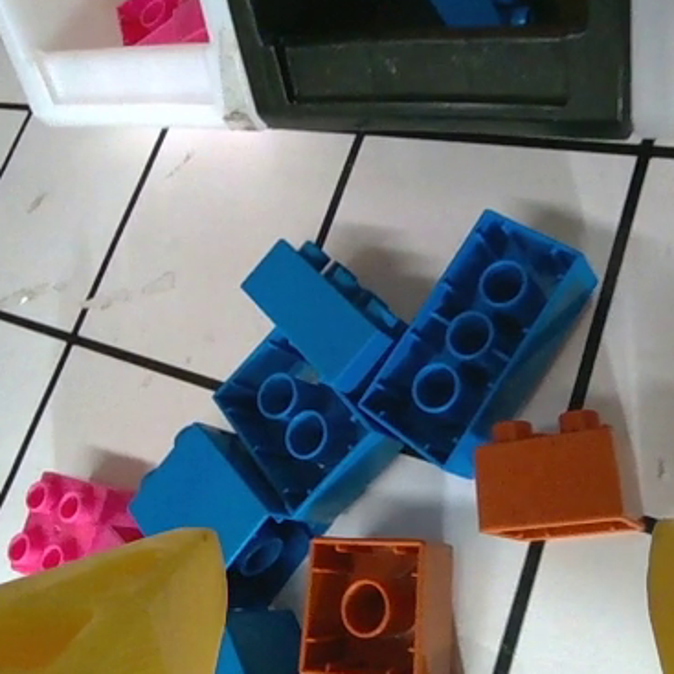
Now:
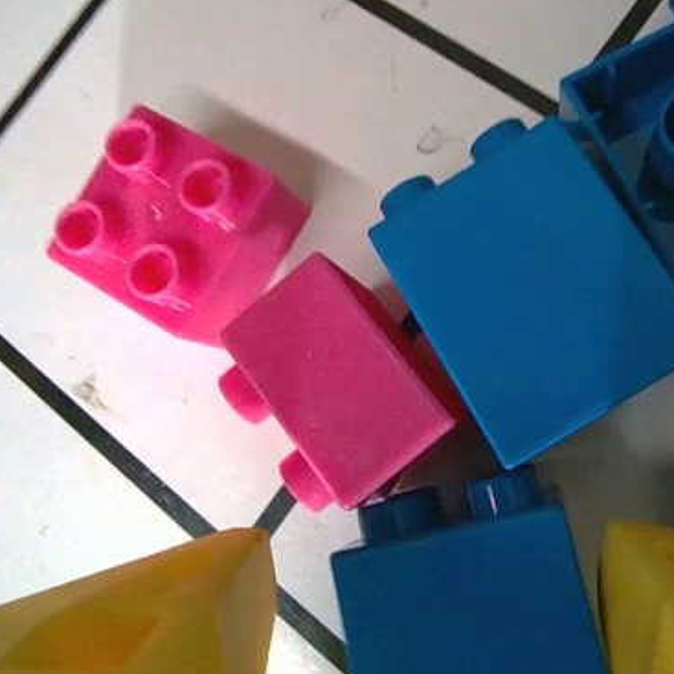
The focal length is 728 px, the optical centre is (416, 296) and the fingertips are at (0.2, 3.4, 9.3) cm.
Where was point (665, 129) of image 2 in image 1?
[261, 405]
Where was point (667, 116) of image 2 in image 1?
[261, 398]
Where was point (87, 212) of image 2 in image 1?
[21, 539]
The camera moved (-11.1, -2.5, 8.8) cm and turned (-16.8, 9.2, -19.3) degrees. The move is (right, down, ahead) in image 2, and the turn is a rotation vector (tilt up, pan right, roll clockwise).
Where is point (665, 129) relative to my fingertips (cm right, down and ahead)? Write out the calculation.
Same point in image 1: (261, 405)
Lens distortion: small
Corrected for the turn = (261, 405) rotated by (16.8, -9.2, 19.3) degrees = (140, 112)
Parallax in x = 140 - 665 = -525 px
Pixels from centre = 140 - 416 = -276 px
Depth = (focal length * move right - pixels from centre * move ahead) / parallax = (728 * (-11.1) - (-276) * 8.8) / (-525) = (-8080.8 - (-2428.8)) / (-525) = -5652 / (-525) = 10.8 cm
Right of the camera = (x - centre x) * depth / focal length = (665 - 416) * 10.8 / 728 = 3.7 cm
Down from the camera = (y - centre y) * depth / focal length = (129 - 296) * 10.8 / 728 = -2.5 cm
From the fingertips = (right, down, depth) - fingertips = (3.7, -2.5, 10.8) - (0.2, 3.4, 9.3) = (3.5, -5.9, 1.5) cm
Between the fingers? no
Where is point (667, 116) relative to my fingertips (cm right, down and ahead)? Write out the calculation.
Same point in image 1: (261, 398)
Lens distortion: small
Corrected for the turn = (261, 398) rotated by (16.8, -9.2, 19.3) degrees = (142, 105)
Parallax in x = 142 - 667 = -525 px
Pixels from centre = 142 - 416 = -274 px
Depth = (focal length * move right - pixels from centre * move ahead) / parallax = (728 * (-11.1) - (-274) * 8.8) / (-525) = (-8080.8 - (-2411.2)) / (-525) = -5669.6 / (-525) = 10.8 cm
Right of the camera = (x - centre x) * depth / focal length = (667 - 416) * 10.8 / 728 = 3.7 cm
Down from the camera = (y - centre y) * depth / focal length = (116 - 296) * 10.8 / 728 = -2.7 cm
From the fingertips = (right, down, depth) - fingertips = (3.7, -2.7, 10.8) - (0.2, 3.4, 9.3) = (3.5, -6.1, 1.5) cm
Between the fingers? no
